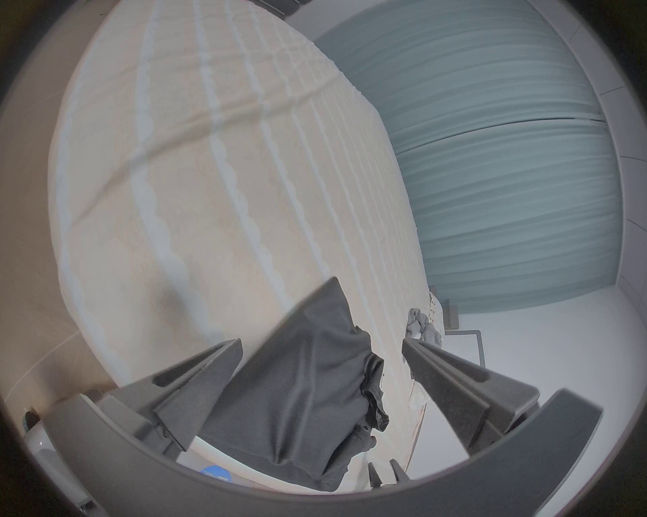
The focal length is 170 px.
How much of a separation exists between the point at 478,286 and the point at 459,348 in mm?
642

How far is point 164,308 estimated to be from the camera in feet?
0.299

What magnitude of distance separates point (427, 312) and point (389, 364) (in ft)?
2.914

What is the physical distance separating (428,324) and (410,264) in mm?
275

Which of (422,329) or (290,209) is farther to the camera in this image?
(422,329)

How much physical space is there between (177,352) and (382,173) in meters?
0.709

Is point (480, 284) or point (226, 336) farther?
point (480, 284)

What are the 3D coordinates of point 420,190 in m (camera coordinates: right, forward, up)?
(0.819, 1.293, 0.581)

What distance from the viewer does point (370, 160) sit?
0.497 m

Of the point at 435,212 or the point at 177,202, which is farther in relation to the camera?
the point at 435,212

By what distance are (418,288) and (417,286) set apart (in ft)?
0.057

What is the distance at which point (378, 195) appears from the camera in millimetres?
500

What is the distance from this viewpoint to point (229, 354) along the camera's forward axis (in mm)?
86

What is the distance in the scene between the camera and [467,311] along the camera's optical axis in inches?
58.27

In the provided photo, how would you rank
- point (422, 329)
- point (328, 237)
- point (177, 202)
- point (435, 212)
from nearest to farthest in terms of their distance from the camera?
point (177, 202), point (328, 237), point (422, 329), point (435, 212)

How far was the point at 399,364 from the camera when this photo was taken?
18.77 inches

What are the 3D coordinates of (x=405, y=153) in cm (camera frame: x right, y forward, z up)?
(68.5, 123.0, 87.2)

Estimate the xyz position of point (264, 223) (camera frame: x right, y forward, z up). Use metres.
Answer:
(-0.059, 0.170, 0.035)

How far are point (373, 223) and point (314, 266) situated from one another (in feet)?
0.841

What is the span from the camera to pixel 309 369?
6.56 inches

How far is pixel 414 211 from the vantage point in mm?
1389

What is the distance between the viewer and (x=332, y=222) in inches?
10.63

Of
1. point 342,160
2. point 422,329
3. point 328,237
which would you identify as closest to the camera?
point 328,237
